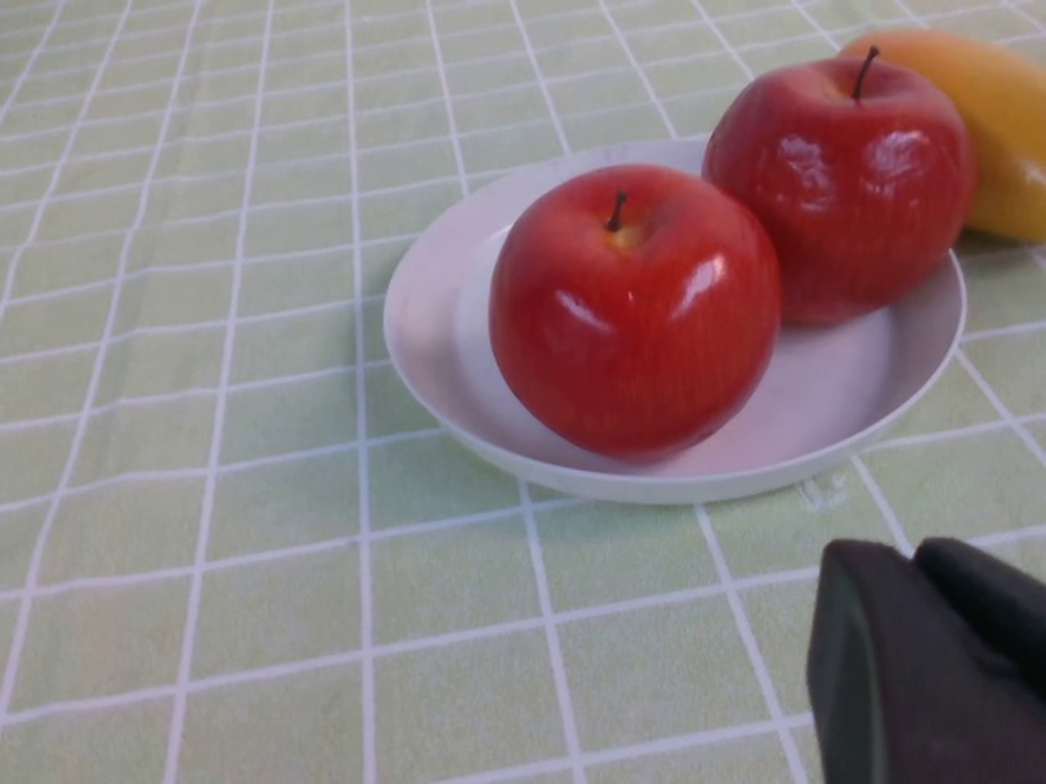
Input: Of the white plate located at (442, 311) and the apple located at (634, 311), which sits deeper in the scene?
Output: the white plate
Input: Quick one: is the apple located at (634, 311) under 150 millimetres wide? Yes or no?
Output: yes
